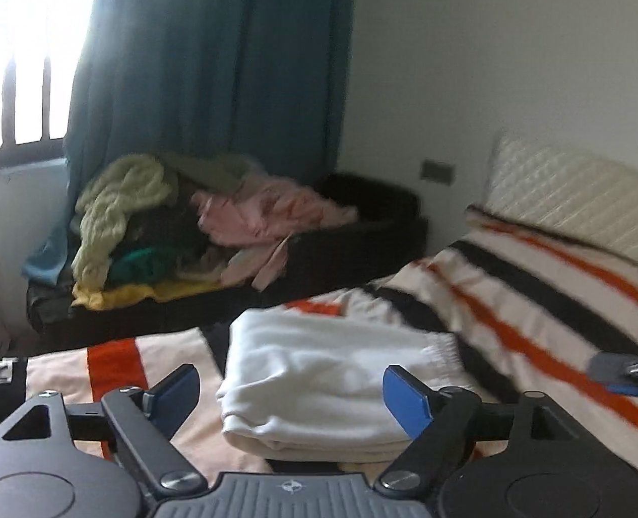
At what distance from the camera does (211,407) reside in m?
0.507

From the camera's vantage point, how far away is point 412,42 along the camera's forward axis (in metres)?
1.520

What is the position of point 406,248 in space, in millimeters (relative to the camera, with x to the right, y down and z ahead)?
(368, -47, 1551)

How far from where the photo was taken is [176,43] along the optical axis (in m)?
1.347

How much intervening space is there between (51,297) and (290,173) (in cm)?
129.1

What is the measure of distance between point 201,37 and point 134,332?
1.265 m

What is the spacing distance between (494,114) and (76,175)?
1.659 metres

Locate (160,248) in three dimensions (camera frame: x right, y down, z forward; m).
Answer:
(-0.527, -0.039, 1.178)

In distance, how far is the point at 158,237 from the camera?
1.197 metres

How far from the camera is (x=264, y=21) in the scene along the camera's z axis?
60.75 inches

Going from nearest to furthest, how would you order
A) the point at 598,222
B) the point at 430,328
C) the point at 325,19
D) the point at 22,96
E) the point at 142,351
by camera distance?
1. the point at 142,351
2. the point at 430,328
3. the point at 598,222
4. the point at 22,96
5. the point at 325,19

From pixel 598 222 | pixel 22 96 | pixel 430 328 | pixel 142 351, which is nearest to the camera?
pixel 142 351

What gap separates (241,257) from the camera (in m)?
1.263

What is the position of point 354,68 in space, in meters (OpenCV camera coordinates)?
(0.201, -1.030, 1.847)

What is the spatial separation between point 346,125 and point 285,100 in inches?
15.22

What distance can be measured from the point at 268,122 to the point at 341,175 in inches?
18.50

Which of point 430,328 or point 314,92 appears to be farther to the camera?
point 314,92

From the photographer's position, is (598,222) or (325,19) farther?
(325,19)

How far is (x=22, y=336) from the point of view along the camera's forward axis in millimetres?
1294

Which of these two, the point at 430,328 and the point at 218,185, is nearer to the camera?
the point at 430,328

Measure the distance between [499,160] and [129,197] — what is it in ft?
4.374

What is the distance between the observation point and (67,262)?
1180 millimetres

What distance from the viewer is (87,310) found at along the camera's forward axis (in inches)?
40.04
